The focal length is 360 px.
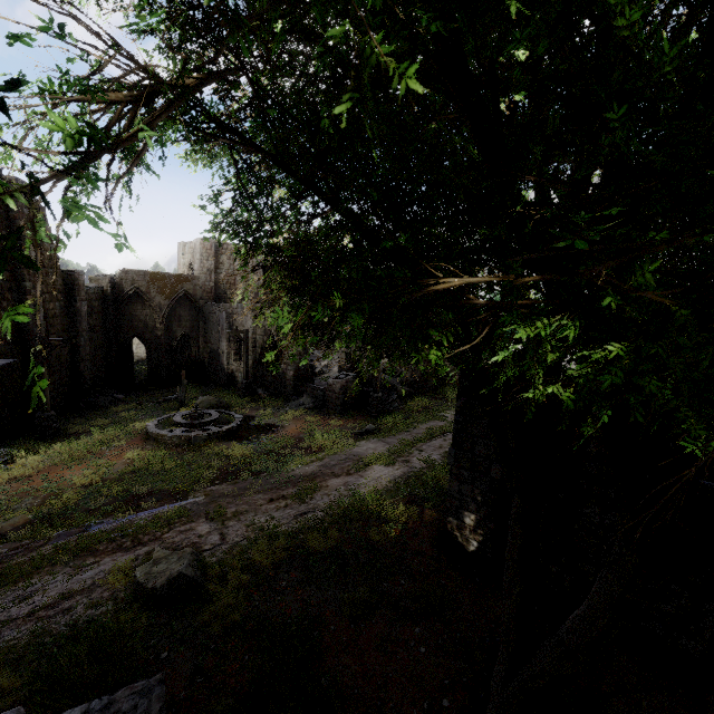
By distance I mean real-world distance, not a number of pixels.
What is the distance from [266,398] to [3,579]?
15.0 m

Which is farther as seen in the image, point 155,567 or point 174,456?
point 174,456

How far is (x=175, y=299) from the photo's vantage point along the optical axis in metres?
31.9

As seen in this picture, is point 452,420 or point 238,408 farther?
point 238,408

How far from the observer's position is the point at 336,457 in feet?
46.3

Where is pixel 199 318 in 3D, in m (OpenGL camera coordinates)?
(-15.03, 3.67, -34.00)

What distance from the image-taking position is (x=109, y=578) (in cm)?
762

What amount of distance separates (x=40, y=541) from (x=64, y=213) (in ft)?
37.1

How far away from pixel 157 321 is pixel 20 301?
13.0 m

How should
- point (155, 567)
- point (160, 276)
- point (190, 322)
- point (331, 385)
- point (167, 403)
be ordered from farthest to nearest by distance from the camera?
point (190, 322) > point (160, 276) > point (167, 403) > point (331, 385) > point (155, 567)

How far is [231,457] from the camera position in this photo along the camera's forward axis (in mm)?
14094

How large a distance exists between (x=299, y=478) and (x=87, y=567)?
20.0 feet

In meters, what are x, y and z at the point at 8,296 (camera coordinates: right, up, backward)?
(-16.94, 2.95, -17.34)

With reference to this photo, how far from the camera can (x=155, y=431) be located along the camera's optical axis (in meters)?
15.8

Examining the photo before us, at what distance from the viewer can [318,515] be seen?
1040 cm

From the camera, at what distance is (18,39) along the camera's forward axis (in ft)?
4.33

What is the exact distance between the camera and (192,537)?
9344 millimetres

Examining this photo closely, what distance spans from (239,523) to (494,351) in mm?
9000

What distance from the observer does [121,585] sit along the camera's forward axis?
7680 mm

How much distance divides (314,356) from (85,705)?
102 ft

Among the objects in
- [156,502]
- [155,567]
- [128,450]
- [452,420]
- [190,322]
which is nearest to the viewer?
[155,567]

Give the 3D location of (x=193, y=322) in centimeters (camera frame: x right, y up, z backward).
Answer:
(-1541, 321, -3366)

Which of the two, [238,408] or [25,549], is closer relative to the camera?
[25,549]
